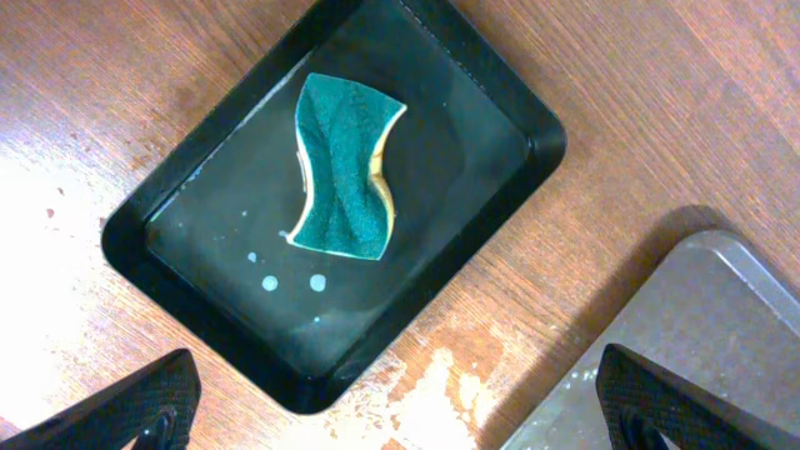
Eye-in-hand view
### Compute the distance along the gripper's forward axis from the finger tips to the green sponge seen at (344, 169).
0.188 m

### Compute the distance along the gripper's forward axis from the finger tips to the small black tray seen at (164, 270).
0.172 m

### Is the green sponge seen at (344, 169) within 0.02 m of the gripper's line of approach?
Nope

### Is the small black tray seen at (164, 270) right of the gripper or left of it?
Left

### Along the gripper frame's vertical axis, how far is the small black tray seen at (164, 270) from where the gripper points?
Down: 0.082 m

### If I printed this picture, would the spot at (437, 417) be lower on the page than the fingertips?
Yep

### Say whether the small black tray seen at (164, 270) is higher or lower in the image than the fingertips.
Higher

